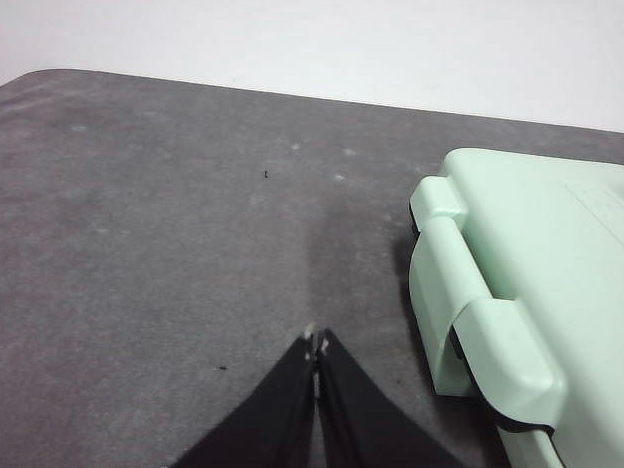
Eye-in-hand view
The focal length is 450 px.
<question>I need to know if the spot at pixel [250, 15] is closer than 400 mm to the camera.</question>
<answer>No</answer>
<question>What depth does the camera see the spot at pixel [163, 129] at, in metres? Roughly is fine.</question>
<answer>Roughly 0.51 m</answer>
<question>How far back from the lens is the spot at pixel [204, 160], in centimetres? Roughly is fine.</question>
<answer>Roughly 46 cm</answer>
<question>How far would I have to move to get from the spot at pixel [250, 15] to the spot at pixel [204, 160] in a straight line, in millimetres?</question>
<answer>Roughly 274 mm</answer>
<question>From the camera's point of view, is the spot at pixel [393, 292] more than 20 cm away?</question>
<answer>Yes</answer>
